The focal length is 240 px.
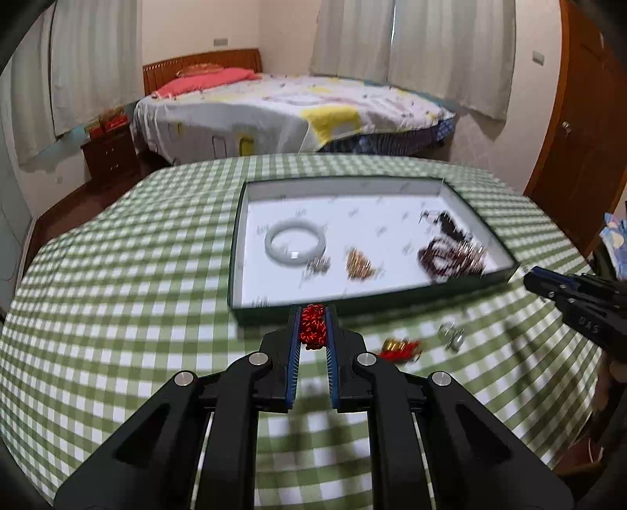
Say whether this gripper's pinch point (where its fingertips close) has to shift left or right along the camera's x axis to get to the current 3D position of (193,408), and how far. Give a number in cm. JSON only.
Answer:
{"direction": "left", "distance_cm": 3.5}

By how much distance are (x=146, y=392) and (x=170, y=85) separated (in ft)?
7.460

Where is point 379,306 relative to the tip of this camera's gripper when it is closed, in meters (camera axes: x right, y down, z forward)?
(0.059, 0.013, 0.079)

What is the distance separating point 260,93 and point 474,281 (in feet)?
3.237

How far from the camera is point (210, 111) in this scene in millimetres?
727

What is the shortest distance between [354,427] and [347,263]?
0.167 metres

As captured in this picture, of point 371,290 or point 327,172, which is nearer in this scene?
point 371,290

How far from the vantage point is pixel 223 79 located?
1.549 meters

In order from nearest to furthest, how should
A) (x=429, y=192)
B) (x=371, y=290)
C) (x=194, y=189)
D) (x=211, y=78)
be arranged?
1. (x=371, y=290)
2. (x=429, y=192)
3. (x=194, y=189)
4. (x=211, y=78)

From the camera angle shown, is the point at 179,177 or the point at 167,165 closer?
the point at 179,177

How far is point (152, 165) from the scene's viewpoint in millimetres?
1652

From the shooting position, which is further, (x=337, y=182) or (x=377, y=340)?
(x=337, y=182)

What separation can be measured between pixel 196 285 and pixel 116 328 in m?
0.108

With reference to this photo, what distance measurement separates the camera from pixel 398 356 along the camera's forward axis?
0.176 meters

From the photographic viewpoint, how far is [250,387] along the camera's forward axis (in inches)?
2.42

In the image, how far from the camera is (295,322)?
0.100 m

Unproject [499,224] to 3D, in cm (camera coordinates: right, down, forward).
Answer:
(33.5, -5.1, 34.2)

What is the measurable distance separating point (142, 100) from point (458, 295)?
2429 mm

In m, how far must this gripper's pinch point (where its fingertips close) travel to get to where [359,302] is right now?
0.076

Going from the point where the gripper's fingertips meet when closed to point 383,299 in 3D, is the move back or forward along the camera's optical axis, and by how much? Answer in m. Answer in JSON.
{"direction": "forward", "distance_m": 0.069}

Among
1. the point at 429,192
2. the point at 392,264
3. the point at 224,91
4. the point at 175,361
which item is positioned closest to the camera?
the point at 175,361

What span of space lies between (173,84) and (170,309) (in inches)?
86.08

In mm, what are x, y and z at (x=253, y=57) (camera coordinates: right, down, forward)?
(-696, -2261, 2047)

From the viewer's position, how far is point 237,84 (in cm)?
145.0

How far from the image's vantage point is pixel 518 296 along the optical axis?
0.228 m

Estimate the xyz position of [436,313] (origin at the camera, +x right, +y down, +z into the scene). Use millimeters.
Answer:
(124, 61, 217)

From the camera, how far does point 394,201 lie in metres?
0.358
